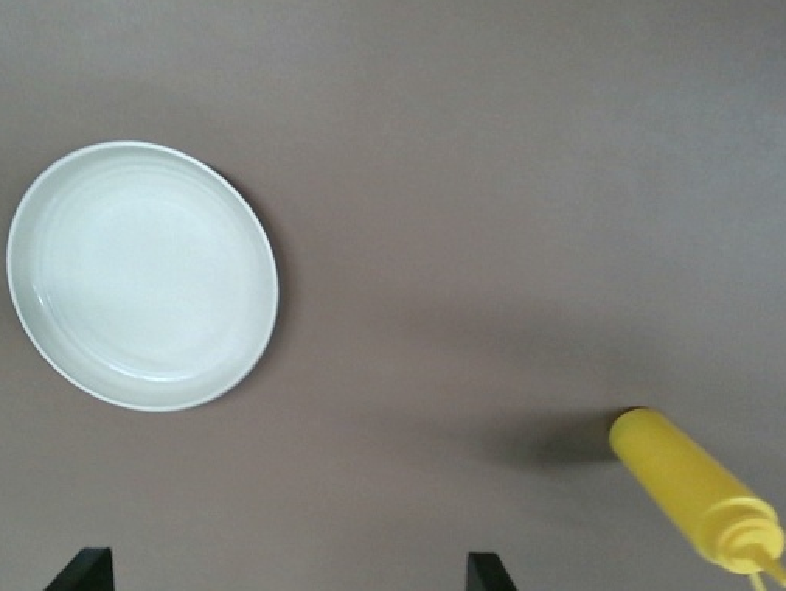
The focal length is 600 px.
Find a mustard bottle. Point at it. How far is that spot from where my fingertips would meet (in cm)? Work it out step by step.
Where the fingertips would meet: pixel (296, 565), depth ≈ 16.4 cm
Mustard bottle: pixel (698, 492), depth ≈ 37.1 cm
Ahead = object depth - fingertip depth = 37.1 - 16.4 = 20.7 cm
Right of the fingertips ≈ 23.6 cm
Down from the fingertips ≈ 3.1 cm
Total distance = √(ahead² + right² + down²) = √(20.7² + 23.6² + 3.1²) = 31.5 cm
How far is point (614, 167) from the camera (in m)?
0.42
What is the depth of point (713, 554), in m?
0.35
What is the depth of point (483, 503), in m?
0.51
